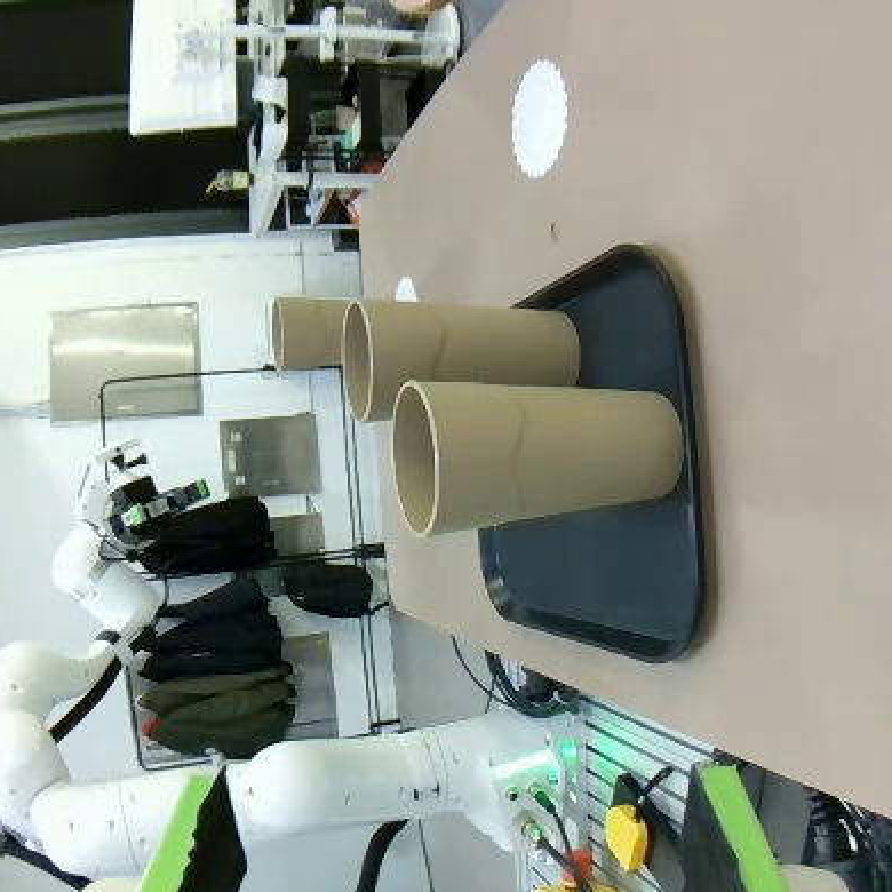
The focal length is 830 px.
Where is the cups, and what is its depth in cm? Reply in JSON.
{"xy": [538, 460], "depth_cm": 44.1}
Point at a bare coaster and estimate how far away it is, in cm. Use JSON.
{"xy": [543, 120], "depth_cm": 58.8}
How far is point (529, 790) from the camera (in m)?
0.973
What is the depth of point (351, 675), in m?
4.363
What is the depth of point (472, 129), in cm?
71.9
